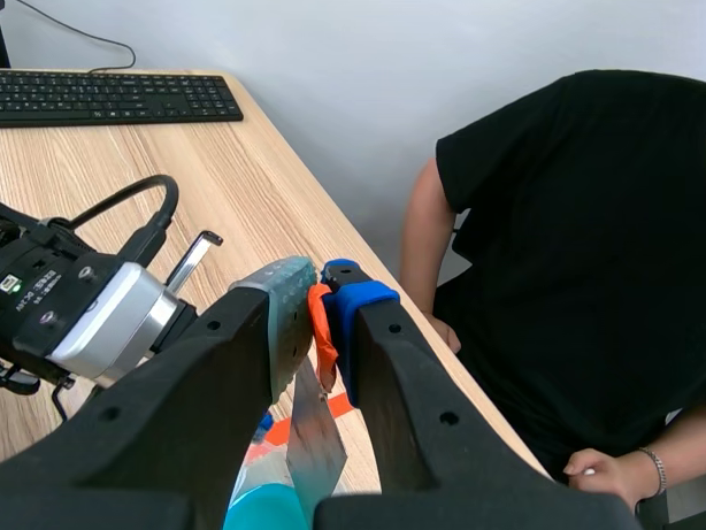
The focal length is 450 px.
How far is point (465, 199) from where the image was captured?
702 mm

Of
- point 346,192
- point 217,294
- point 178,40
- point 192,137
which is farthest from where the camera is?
point 346,192

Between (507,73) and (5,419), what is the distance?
809 millimetres

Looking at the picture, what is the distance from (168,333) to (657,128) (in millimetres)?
587

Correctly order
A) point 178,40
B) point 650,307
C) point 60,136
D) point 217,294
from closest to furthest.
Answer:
point 217,294 < point 650,307 < point 60,136 < point 178,40

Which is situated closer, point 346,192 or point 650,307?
point 650,307

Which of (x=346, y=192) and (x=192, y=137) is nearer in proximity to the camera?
(x=192, y=137)

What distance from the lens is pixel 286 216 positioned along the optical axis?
0.614 m

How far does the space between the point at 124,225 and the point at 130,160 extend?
0.409 ft

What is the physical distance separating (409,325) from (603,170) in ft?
1.886

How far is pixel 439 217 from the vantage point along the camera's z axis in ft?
2.442

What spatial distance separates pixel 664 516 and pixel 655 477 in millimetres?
592

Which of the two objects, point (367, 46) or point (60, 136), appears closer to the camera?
point (60, 136)

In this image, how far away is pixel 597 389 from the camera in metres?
0.609

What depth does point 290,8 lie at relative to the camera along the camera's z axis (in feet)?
2.429

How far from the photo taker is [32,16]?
0.811 metres

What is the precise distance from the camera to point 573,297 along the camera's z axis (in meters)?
0.599

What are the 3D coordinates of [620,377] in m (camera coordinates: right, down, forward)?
(0.360, 0.152, 0.594)

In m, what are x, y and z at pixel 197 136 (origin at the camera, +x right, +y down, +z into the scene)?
(-0.234, -0.194, 0.678)

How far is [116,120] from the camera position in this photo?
63.8cm

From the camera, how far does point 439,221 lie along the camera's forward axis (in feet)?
2.445

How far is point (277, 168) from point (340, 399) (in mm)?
377

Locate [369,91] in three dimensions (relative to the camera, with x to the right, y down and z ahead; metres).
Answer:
(0.030, -0.315, 0.814)
